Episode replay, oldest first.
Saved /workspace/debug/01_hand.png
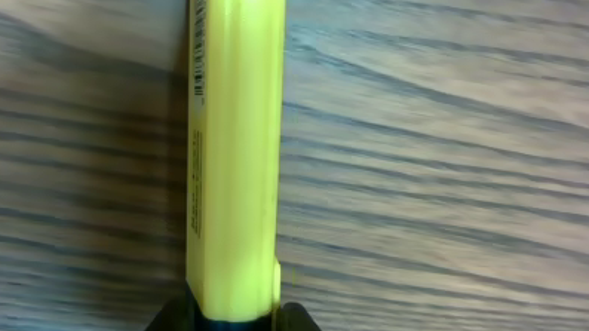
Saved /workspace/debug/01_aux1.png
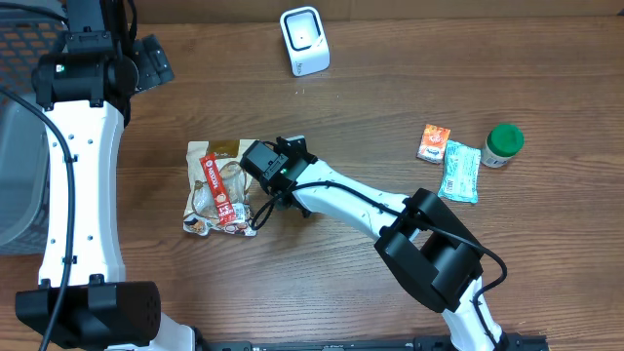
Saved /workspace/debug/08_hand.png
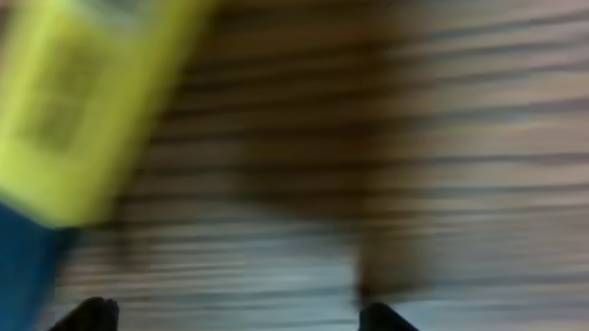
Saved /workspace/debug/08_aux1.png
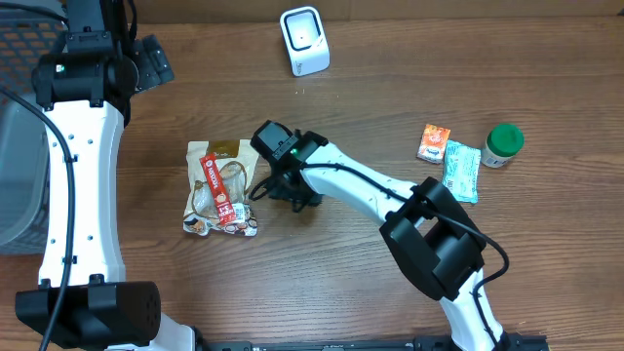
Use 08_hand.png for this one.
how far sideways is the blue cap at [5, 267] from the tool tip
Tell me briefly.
Best guess: 46 millimetres to the left.
